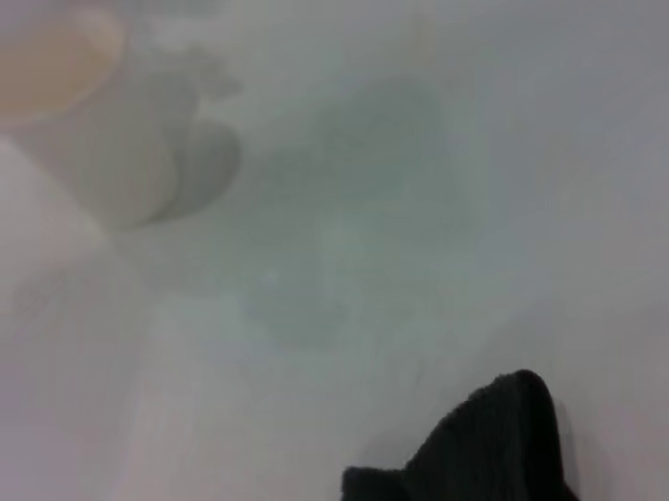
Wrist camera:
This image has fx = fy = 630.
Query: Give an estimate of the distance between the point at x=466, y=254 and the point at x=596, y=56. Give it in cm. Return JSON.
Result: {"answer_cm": 13.3}
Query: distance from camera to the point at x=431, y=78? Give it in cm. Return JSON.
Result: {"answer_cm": 33.9}
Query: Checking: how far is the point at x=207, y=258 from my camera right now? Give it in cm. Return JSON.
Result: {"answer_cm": 30.3}
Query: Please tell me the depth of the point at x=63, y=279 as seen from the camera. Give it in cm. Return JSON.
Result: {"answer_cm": 31.3}
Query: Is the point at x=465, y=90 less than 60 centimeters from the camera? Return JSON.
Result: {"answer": true}
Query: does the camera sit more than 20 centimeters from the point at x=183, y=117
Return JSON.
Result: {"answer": true}
